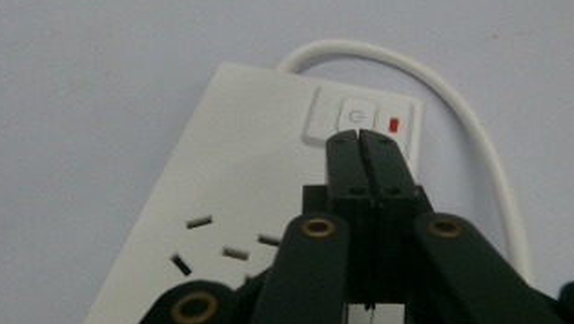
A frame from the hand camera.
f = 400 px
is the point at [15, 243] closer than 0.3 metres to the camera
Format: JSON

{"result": true}

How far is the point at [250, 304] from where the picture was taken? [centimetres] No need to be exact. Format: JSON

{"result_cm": 7}

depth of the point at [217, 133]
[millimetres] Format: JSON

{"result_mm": 146}

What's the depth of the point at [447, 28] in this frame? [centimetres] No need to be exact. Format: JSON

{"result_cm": 21}

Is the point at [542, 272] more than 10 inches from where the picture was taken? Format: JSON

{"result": false}

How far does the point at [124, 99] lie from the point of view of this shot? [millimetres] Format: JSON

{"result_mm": 189}

